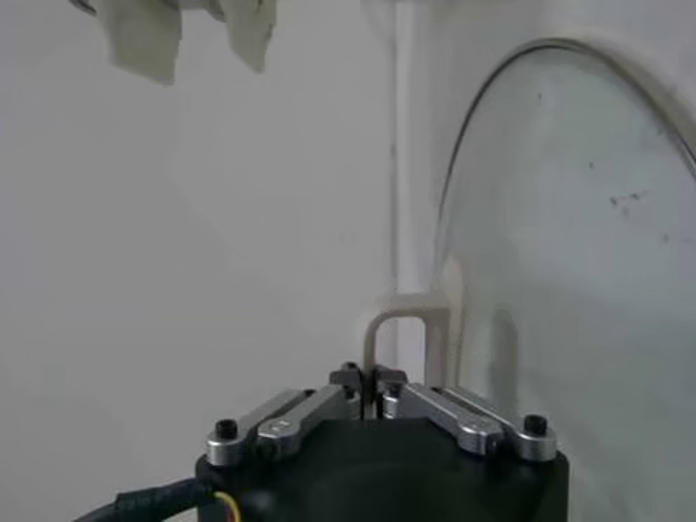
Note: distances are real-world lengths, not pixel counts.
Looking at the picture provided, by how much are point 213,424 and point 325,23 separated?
549 mm

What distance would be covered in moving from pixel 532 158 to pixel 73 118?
1.904 feet

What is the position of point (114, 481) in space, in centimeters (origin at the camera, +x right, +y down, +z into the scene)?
(-33.5, 31.5, 65.4)

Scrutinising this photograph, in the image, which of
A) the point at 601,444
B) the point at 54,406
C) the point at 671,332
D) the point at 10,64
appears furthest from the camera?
the point at 54,406

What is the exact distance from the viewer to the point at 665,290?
12.0 centimetres

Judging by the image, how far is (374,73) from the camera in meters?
0.576

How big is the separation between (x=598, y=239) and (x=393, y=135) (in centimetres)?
46.3

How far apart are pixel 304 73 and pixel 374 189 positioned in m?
0.167

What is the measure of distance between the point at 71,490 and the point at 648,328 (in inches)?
30.42

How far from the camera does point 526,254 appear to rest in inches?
7.96

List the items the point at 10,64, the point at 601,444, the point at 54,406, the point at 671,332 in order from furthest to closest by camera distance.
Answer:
1. the point at 54,406
2. the point at 10,64
3. the point at 601,444
4. the point at 671,332

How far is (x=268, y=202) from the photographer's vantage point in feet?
1.963

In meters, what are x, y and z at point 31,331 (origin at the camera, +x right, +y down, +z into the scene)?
(-0.424, 0.094, 0.612)

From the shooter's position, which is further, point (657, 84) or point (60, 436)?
point (60, 436)

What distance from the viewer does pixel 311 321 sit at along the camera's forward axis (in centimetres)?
62.5

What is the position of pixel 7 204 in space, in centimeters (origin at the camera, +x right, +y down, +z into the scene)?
(-43.5, -7.2, 58.5)

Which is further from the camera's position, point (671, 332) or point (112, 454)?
point (112, 454)

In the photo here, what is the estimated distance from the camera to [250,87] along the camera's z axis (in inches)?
22.64

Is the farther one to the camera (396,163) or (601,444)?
(396,163)

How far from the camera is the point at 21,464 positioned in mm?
638

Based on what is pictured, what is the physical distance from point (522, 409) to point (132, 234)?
0.540m

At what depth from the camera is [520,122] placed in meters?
0.202

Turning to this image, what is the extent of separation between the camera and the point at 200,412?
64.3cm
